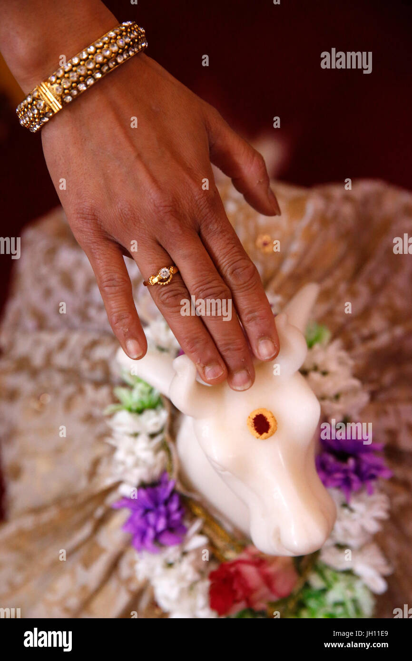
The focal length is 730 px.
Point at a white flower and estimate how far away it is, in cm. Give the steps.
Pixel: (179, 576)
Opposite edges: (186, 617), (192, 523)
Size in the image = sqrt((192 - 186)^2 + (617 - 523)^2) = 94 px
Physical size ≈ 5.4 cm
Depth = focal length * physical size / size in the image = 730 * 5.4 / 94 = 41.9 cm
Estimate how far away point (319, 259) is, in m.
0.535
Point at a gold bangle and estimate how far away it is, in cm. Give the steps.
Pixel: (81, 73)
Opposite edges: (20, 121), (142, 28)
Size in the image = sqrt((142 - 20)^2 + (121 - 28)^2) = 153 px
Physical size ≈ 7.2 cm
Depth = focal length * physical size / size in the image = 730 * 7.2 / 153 = 34.4 cm
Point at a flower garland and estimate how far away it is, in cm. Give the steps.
Pixel: (225, 560)
Opposite edges: (114, 470), (387, 562)
Size in the image = sqrt((387 - 114)^2 + (562 - 470)^2) = 288 px
Physical size ≈ 16.7 cm
Depth = focal length * physical size / size in the image = 730 * 16.7 / 288 = 42.3 cm
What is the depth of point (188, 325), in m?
0.349
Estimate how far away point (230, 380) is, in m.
0.354
